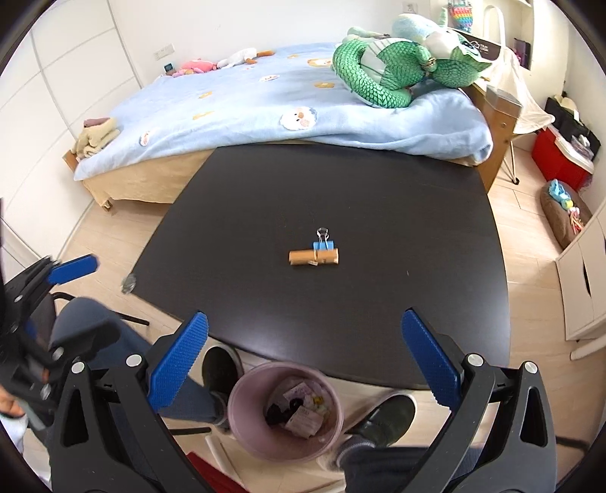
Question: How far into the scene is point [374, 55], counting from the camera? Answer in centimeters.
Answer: Roughly 37.1 centimeters

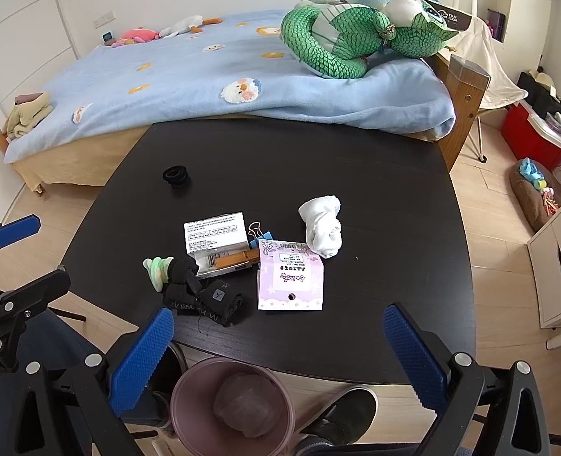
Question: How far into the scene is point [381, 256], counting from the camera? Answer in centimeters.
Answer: Roughly 26.9 centimeters

